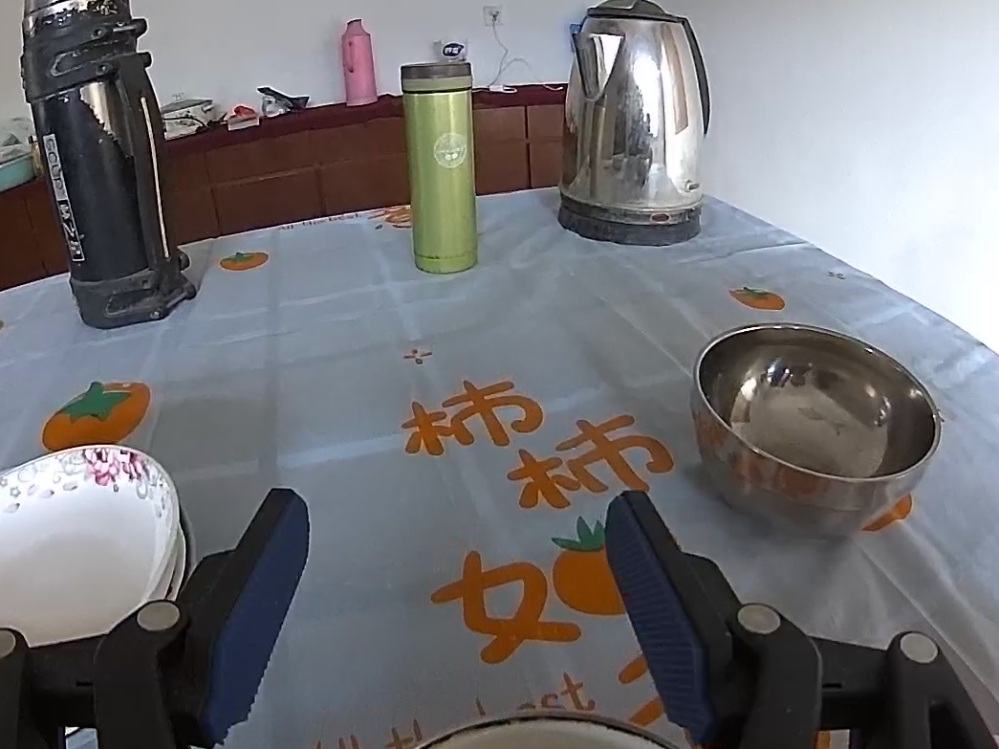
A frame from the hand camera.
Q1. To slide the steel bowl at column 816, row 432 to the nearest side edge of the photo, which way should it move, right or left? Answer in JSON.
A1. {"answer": "right"}

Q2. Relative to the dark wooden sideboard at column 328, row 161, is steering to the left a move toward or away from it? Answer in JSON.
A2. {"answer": "toward"}

